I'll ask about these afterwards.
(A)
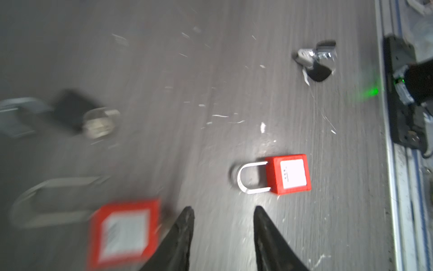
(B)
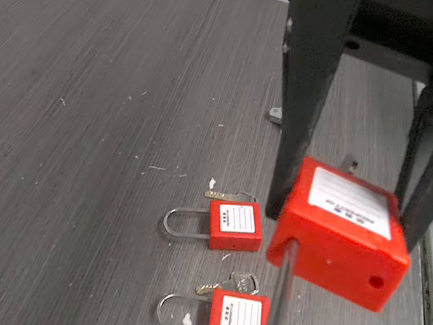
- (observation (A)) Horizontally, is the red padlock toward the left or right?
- Right.
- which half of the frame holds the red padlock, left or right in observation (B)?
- Right.
